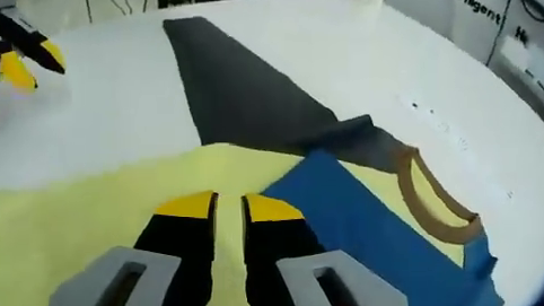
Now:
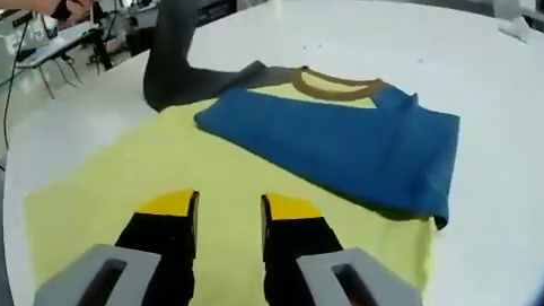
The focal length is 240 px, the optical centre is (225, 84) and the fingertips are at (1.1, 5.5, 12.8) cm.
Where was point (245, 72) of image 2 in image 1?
[346, 128]
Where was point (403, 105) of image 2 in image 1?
[480, 271]
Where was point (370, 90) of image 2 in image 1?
[466, 233]
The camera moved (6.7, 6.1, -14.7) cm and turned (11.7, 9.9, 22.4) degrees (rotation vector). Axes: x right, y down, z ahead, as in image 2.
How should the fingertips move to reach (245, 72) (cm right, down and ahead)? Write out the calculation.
Match in image 1: (346, 128)
Lens distortion: too large to triangulate
Depth by eye ≈ 37.6 cm
Right of the camera = (x - centre x) * depth / focal length = (245 - 225) * 37.6 / 240 = 3.1 cm
Down from the camera = (y - centre y) * depth / focal length = (72 - 84) * 37.6 / 240 = -1.9 cm
Offset = (right, down, depth) - fingertips = (3.1, -1.9, 37.6) - (1.1, 5.5, 12.8) = (2.0, -7.4, 24.8) cm
Between the fingers? no
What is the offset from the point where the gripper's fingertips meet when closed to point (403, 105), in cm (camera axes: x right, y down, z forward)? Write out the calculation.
Match in image 1: (480, 271)
Lens distortion: too large to triangulate
Depth by eye ≈ 22.1 cm
Right of the camera ≈ 20.7 cm
Down from the camera ≈ 2.5 cm
Offset = (right, down, depth) - fingertips = (20.7, 2.5, 22.1) - (1.1, 5.5, 12.8) = (19.6, -3.0, 9.3) cm
Between the fingers? no
